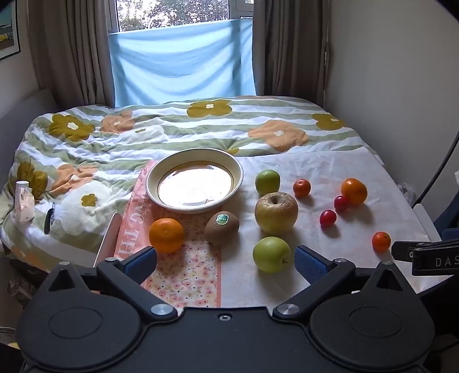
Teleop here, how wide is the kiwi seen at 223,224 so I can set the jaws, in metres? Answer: 0.042
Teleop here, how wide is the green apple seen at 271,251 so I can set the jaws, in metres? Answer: 0.053
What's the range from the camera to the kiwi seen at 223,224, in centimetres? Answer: 33.6
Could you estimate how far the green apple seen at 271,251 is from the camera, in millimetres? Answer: 285
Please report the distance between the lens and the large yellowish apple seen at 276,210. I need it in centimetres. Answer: 32.2
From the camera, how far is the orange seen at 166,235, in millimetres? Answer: 317
